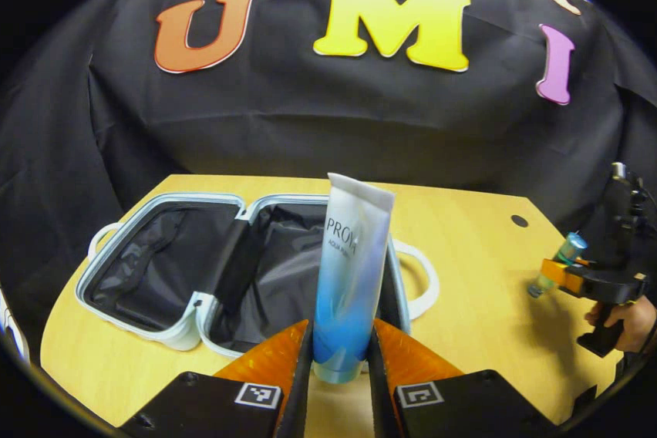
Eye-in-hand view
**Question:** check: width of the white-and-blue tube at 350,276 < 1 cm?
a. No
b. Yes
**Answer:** a.

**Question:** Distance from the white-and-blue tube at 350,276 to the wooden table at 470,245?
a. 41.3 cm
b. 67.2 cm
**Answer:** a.

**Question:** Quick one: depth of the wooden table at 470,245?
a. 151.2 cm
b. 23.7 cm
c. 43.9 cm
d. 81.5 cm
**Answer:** c.

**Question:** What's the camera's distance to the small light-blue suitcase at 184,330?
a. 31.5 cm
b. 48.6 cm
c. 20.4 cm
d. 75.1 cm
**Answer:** c.

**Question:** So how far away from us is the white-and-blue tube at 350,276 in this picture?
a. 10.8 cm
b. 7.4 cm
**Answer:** a.

